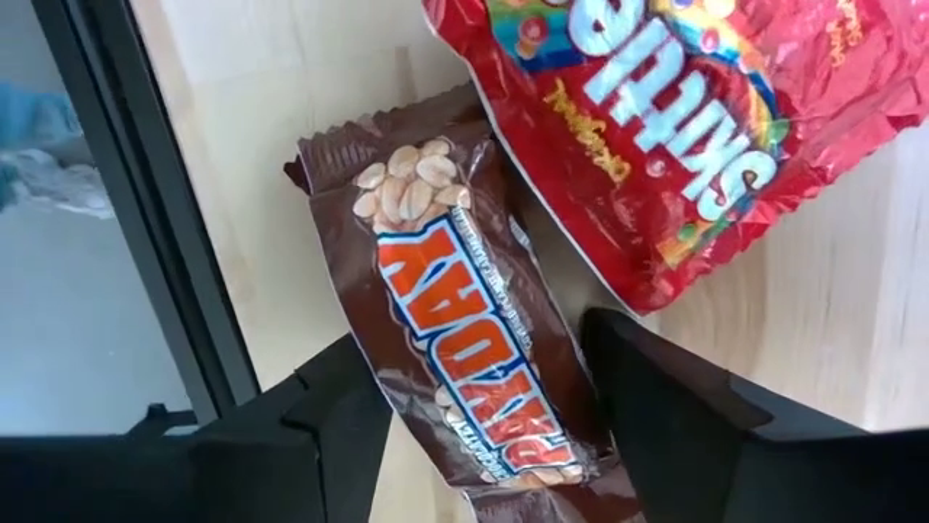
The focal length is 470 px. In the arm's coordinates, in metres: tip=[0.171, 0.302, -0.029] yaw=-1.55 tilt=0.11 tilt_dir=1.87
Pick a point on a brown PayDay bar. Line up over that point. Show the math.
Brown PayDay bar: at (465, 349)
Where the gripper would land: (507, 340)
Offset right in the picture ≈ -0.008 m
Offset up in the picture ≈ 0.015 m
Picture right, in the arm's axes = (cos(yaw), sin(yaw)) = (cos(-1.55), sin(-1.55)) = (0.021, -1.000)
Picture up, in the arm's axes = (-sin(yaw), cos(yaw)) = (1.000, 0.021)
Move = offset right * picture right + offset up * picture up = -0.008 * (0.021, -1.000) + 0.015 * (1.000, 0.021) = (0.015, 0.008) m
Target = tip + move = (0.171, 0.302) + (0.015, 0.008) = (0.186, 0.310) m
Distance to move = sqrt(0.015^2 + 0.008^2) = 0.017 m
Lined up before the move (within 0.02 m)? 0.017 < 0.02, so yes
